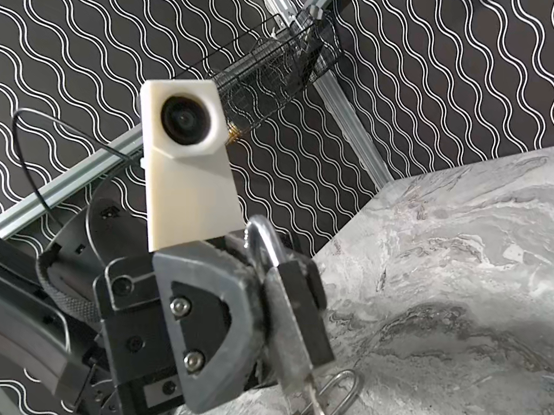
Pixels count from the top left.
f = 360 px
From the lens, the point at 367,61 is about 771 mm away.
In camera coordinates, the point at 266,204 has a depth of 832 mm.
The straight-line distance between the point at 266,204 and the point at 292,342 is 743 mm.
